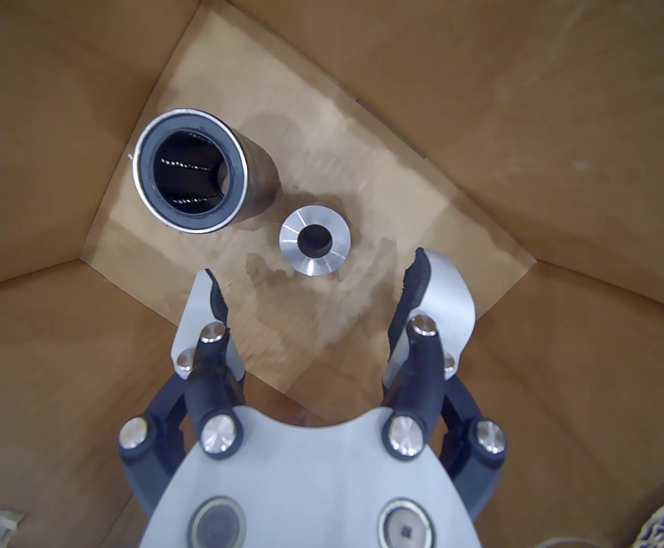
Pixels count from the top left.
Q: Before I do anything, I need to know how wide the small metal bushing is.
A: about 1.4 inches
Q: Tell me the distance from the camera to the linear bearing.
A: about 5.2 inches
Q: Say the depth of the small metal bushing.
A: about 5.3 inches
